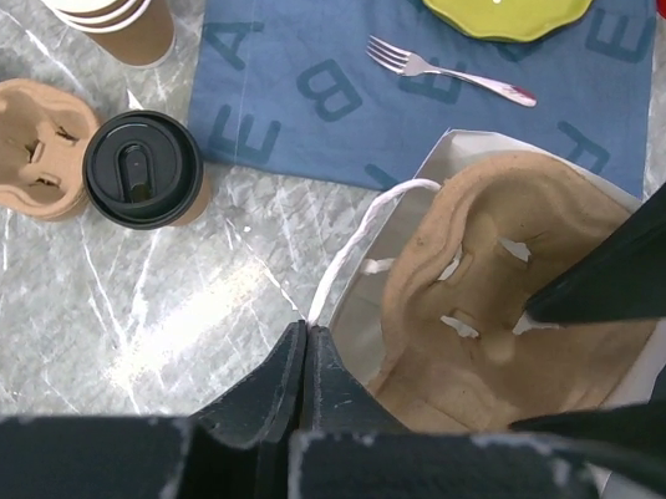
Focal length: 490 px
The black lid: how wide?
0.084m
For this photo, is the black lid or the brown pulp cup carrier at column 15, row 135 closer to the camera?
The black lid
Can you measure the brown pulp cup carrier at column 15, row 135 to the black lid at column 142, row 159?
0.152m
